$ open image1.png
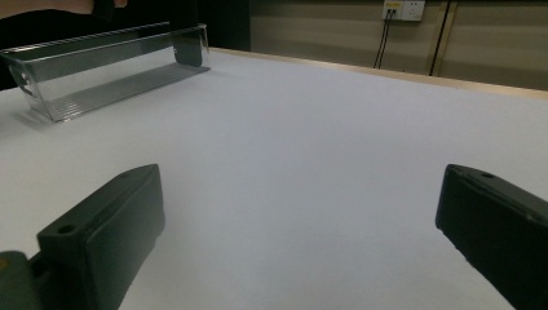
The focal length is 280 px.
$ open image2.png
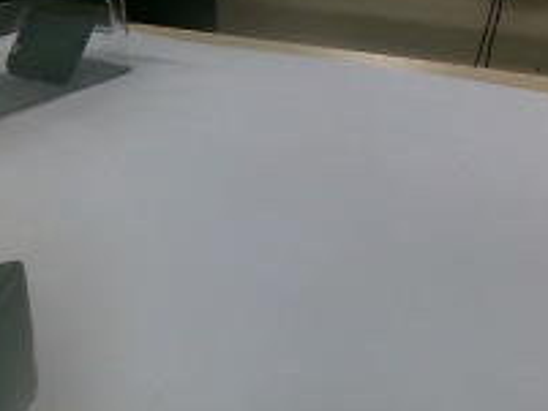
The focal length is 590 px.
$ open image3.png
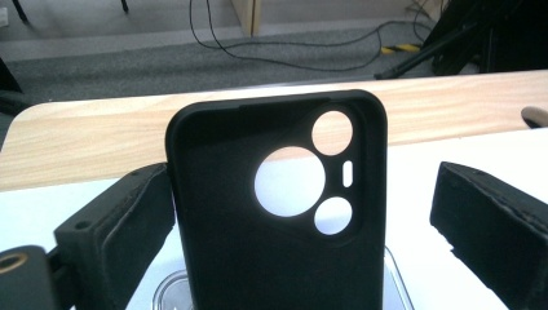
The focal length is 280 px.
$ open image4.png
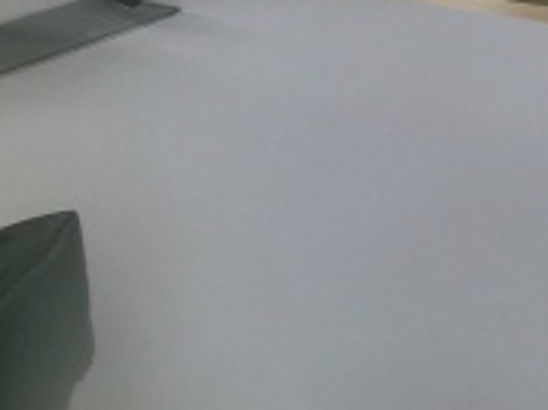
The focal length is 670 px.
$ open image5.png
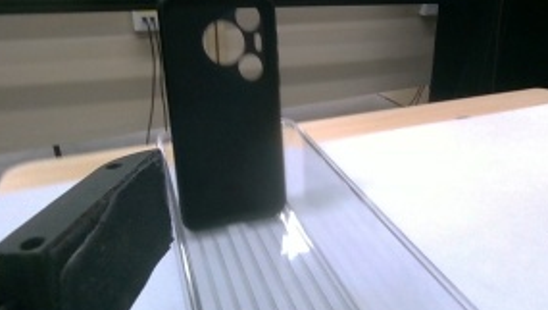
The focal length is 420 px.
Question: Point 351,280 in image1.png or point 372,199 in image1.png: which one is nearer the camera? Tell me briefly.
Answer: Point 351,280 in image1.png.

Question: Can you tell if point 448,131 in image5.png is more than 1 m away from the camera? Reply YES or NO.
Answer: NO

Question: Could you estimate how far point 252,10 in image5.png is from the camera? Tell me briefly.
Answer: Around 0.28 m.

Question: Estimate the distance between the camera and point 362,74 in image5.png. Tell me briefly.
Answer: 1.78 m or so.

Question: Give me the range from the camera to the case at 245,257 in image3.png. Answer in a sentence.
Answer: Its depth is about 0.10 m.

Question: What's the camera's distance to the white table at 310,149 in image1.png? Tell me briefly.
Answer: Looks like 0.26 m.

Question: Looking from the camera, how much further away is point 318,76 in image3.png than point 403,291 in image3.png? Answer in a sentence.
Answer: The gap is 1.16 m.

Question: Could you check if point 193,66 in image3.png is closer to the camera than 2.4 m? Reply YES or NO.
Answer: YES

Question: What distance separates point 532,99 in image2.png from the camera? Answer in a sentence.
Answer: That's 0.40 m.

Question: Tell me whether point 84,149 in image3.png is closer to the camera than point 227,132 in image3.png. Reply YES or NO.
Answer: NO

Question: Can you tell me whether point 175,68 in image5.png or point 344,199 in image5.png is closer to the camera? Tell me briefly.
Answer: point 175,68 in image5.png

